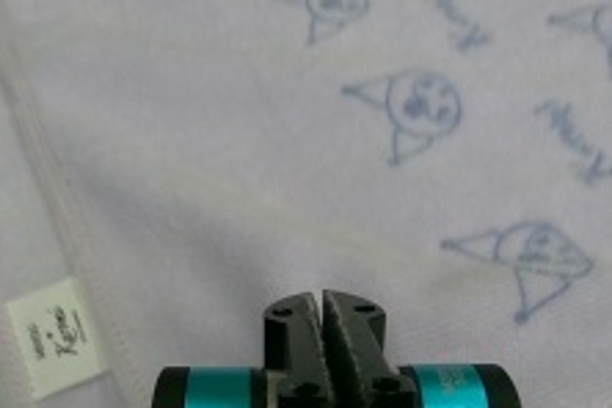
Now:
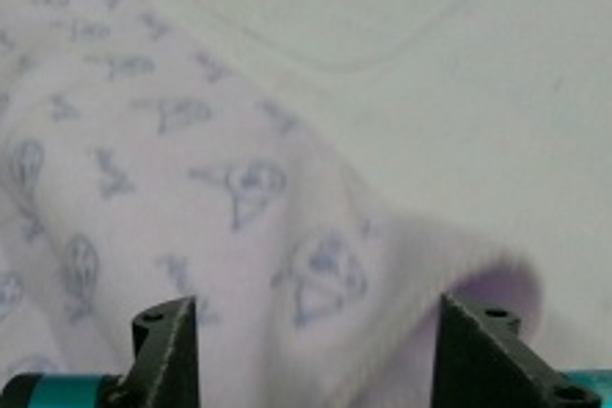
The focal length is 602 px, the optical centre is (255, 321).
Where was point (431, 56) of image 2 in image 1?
out of view
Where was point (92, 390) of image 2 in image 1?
on the gripper
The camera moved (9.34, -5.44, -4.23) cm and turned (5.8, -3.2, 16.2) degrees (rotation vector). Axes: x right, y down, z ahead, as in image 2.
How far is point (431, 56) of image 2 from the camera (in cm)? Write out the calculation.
In image 1: out of view, so can't triangulate
Depth ≈ 21.7 cm
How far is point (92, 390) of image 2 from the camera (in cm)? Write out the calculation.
In image 1: it moves with the camera, so can't triangulate
Depth ≈ 8.1 cm
